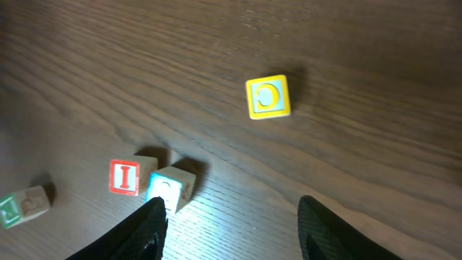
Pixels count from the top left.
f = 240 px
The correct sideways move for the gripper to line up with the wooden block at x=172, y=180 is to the left.
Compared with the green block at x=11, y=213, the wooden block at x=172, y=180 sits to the right in the photo.
